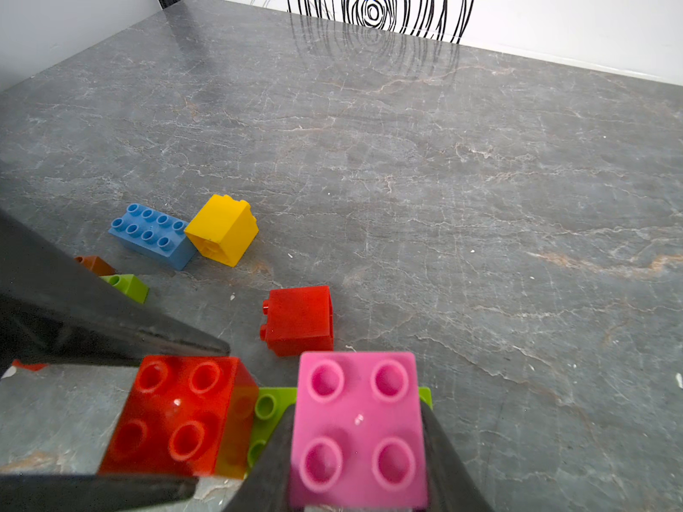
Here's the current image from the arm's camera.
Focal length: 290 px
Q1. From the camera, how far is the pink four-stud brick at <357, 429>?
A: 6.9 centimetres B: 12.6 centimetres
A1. A: 6.9 centimetres

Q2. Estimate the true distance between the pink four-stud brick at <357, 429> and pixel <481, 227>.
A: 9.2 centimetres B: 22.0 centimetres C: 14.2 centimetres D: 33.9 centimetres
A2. B: 22.0 centimetres

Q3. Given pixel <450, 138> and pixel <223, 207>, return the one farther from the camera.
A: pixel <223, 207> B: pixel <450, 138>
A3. B: pixel <450, 138>

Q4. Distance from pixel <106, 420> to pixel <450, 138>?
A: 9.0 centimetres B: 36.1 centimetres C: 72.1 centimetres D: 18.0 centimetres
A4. B: 36.1 centimetres

